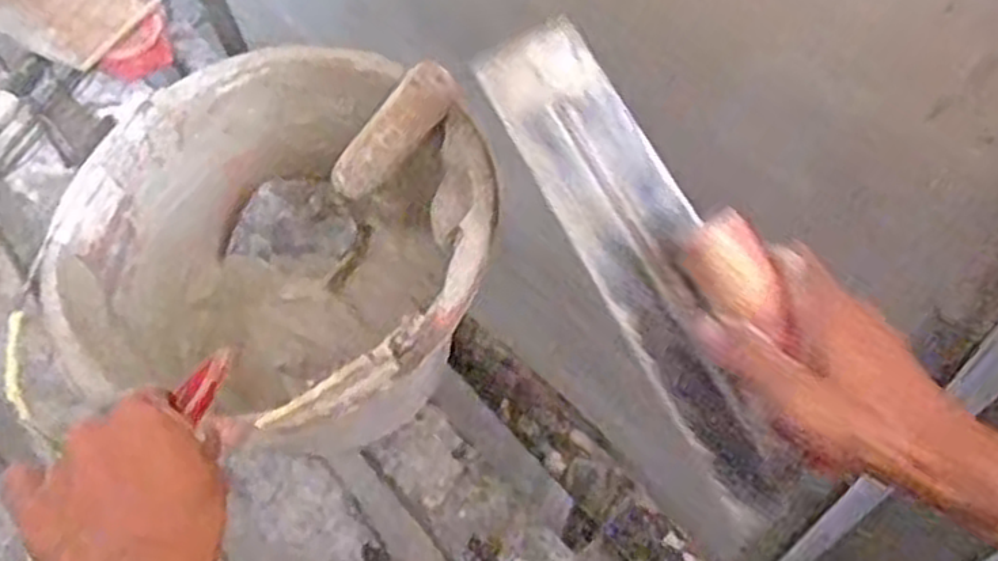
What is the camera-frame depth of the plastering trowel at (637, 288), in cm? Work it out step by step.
Edge pixels: (515, 36), (780, 499)
True size across the line of sight ≈ 29.0 cm
Size in pixels = sqrt((780 - 515)^2 + (499 - 36)^2) = 533 px
Focal length ≈ 930 px
Distance from the camera = focal length * true size / size in pixels = 930 * 29.0 / 533 = 50.6 cm
